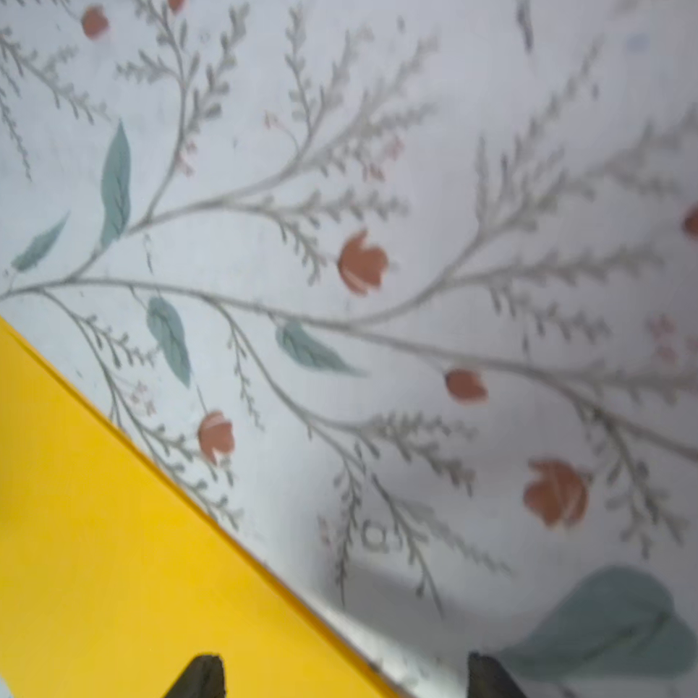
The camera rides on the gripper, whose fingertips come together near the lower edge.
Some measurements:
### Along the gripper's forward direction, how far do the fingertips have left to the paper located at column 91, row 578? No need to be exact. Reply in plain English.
Looking down the gripper's axis, the fingertips are behind the paper located at column 91, row 578 by 5 cm.

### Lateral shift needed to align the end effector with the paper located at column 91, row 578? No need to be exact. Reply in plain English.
The side offset from the fingertips to the paper located at column 91, row 578 works out to 7 cm left.

